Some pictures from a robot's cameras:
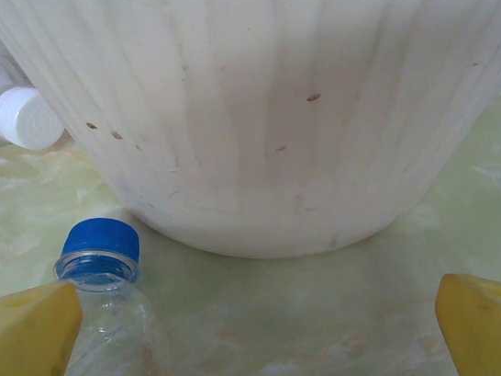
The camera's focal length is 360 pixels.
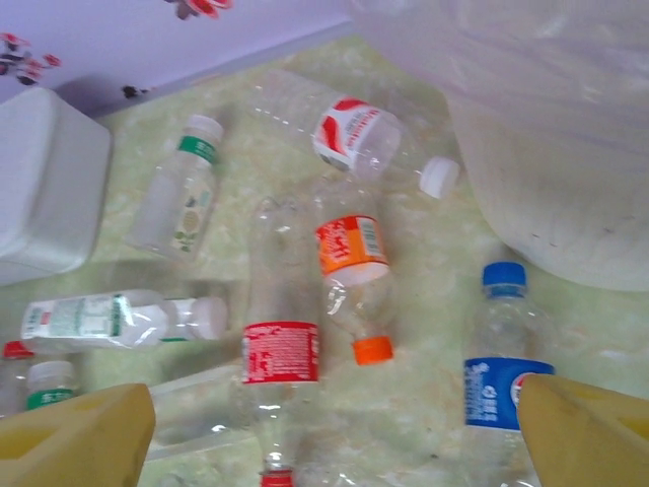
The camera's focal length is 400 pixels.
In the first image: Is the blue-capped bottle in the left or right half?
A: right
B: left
B
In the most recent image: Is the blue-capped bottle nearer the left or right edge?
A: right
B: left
A
